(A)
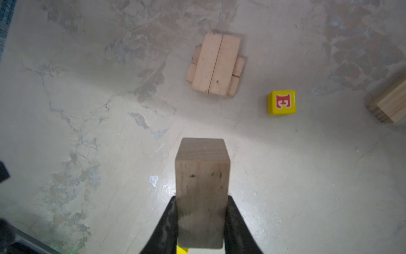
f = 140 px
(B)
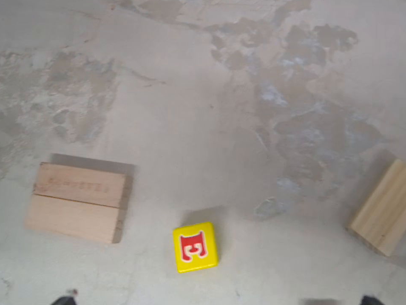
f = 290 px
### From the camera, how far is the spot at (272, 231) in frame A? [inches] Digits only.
8.1

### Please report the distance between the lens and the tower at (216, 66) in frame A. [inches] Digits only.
7.6

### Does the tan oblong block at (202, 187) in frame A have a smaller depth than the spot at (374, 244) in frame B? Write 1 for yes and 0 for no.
1

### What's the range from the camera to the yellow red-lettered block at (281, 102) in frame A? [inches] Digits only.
7.4

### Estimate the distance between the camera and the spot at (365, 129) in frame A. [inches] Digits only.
7.5

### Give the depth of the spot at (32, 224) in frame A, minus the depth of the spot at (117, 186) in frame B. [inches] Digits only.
1.5

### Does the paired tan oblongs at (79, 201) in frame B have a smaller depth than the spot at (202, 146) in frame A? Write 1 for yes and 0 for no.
0

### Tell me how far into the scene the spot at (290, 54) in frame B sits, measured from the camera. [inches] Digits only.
9.8

